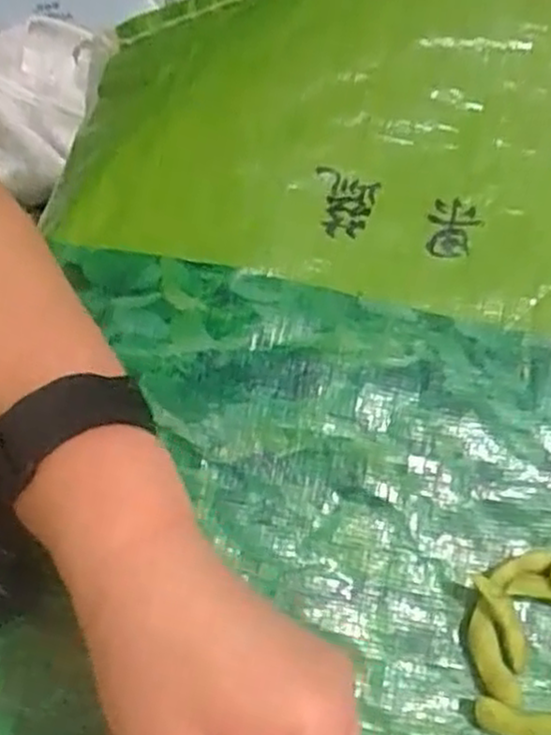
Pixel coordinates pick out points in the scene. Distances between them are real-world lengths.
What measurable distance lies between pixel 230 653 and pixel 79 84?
1.660 ft

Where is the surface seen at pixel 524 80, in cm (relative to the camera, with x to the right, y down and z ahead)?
(11.6, -13.3, 40.7)

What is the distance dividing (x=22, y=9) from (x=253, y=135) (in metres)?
0.334

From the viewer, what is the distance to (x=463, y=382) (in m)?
0.346

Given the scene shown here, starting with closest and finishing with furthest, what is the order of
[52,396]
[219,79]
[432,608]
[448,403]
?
[52,396]
[432,608]
[448,403]
[219,79]

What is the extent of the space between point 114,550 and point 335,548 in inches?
4.80

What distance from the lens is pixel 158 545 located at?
0.221 metres

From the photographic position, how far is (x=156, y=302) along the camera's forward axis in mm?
338

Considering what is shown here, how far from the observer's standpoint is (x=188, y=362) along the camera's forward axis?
0.330m

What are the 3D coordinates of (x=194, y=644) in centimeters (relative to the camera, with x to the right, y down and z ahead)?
(-2.3, 8.0, 20.2)

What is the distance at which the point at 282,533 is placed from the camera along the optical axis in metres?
0.312

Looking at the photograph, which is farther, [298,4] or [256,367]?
[298,4]

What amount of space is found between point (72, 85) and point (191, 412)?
0.376 metres

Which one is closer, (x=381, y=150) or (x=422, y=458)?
(x=422, y=458)

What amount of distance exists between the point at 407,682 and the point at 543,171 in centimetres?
24.9

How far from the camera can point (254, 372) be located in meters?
0.331

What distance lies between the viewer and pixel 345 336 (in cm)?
34.3

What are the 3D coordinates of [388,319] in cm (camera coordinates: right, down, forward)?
(4.9, -1.9, 35.0)

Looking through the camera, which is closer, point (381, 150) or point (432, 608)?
point (432, 608)

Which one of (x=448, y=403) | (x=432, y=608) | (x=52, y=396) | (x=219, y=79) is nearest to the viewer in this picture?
(x=52, y=396)

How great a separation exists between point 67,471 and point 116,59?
0.319m

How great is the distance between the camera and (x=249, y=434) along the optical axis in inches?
12.67

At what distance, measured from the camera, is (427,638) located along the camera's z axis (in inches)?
11.90
